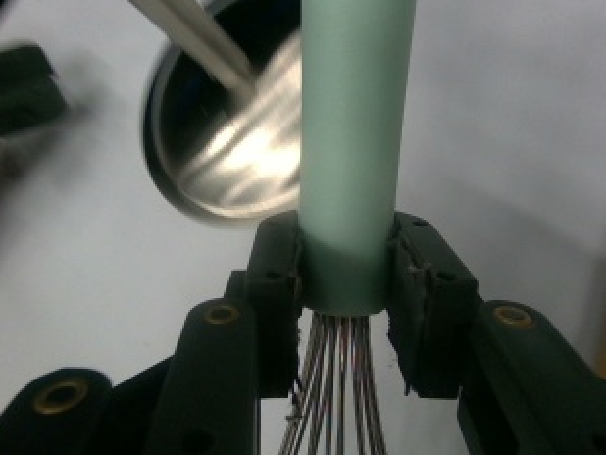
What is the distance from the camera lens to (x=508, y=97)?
169mm

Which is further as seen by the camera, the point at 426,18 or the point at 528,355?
the point at 426,18

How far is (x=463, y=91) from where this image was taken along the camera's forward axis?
0.583 feet

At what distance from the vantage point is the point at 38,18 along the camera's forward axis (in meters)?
0.330

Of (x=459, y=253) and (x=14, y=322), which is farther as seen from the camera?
(x=14, y=322)

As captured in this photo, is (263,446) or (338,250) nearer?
(338,250)

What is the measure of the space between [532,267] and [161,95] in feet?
0.686

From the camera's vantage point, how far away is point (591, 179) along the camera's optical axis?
151 mm

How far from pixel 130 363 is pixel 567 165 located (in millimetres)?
214

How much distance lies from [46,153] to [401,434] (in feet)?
0.905

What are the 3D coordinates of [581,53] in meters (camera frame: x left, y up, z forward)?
(-0.106, 0.066, 0.162)

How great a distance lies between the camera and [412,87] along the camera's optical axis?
187 millimetres

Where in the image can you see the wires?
[334, 385]

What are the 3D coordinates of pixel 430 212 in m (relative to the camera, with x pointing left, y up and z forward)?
(-0.051, 0.006, 0.171)

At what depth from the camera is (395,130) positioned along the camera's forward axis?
8.8 cm

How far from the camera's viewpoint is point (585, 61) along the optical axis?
0.528ft

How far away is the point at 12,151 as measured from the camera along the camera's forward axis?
302 millimetres

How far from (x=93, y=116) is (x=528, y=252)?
26.0 centimetres
